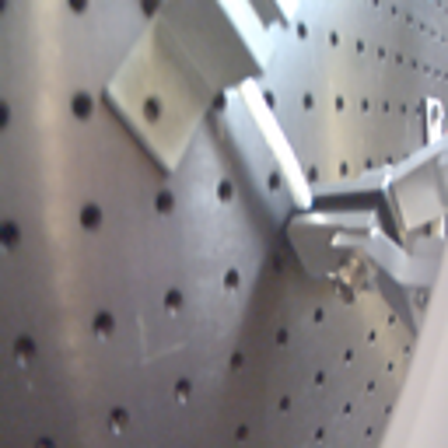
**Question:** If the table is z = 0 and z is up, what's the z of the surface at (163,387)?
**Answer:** 0.0cm

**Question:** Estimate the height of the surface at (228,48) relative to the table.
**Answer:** 2.1cm

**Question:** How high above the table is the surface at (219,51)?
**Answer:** 1.7cm

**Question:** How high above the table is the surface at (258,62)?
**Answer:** 2.8cm

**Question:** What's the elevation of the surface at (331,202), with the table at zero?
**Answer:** 2.5cm

